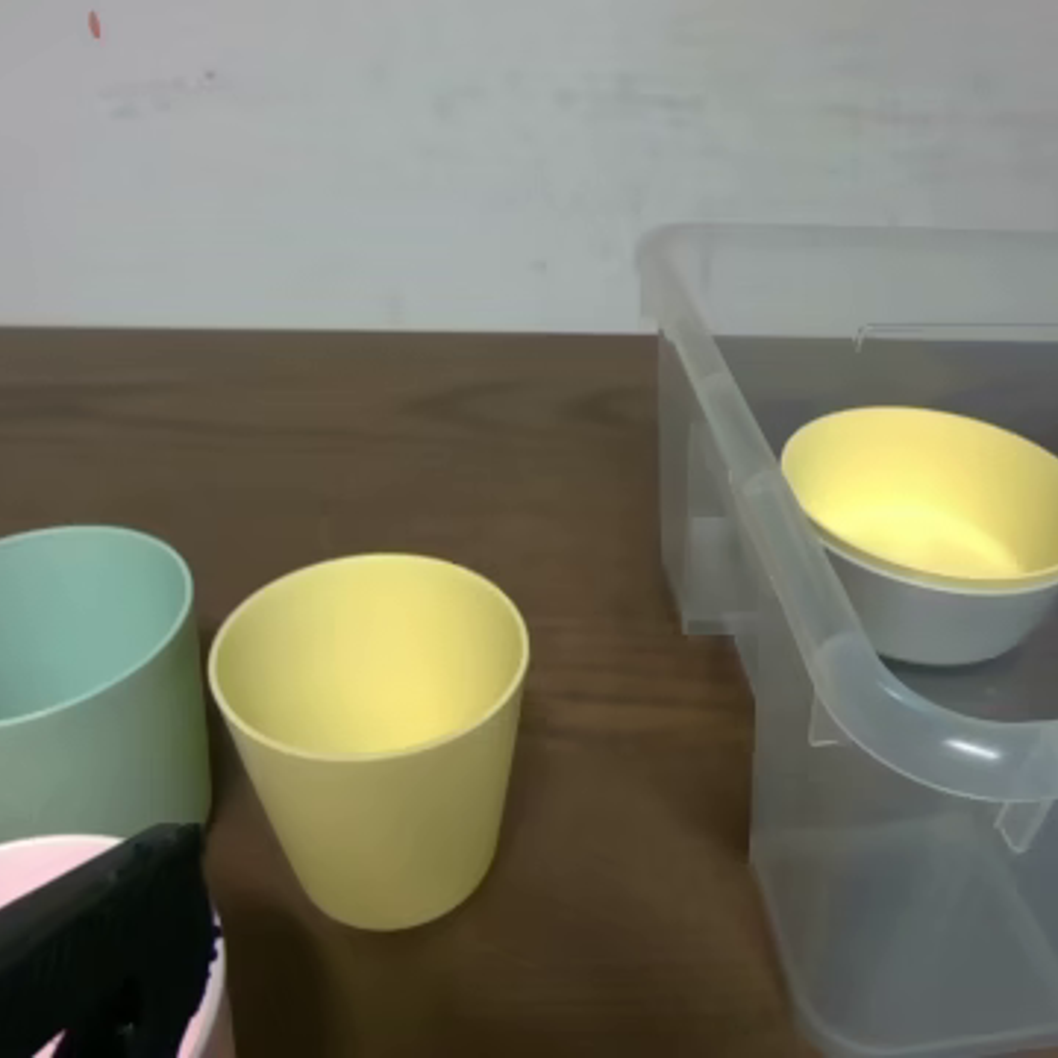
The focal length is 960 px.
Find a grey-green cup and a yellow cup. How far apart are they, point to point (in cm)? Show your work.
Grey-green cup: pixel (24, 671), depth ≈ 27.1 cm
Yellow cup: pixel (368, 659), depth ≈ 27.4 cm
Gap across the image ≈ 9.8 cm
Depth gap = 27.4 - 27.1 = 0.3 cm
Straight-line distance = sqrt(gap across the image^2 + depth gap^2) = sqrt(9.8^2 + 0.3^2) = 9.8 cm
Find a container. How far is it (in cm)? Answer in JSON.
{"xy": [956, 783], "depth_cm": 15.3}
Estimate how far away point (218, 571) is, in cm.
38.9
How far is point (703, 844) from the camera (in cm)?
29.3
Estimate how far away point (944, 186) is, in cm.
57.1
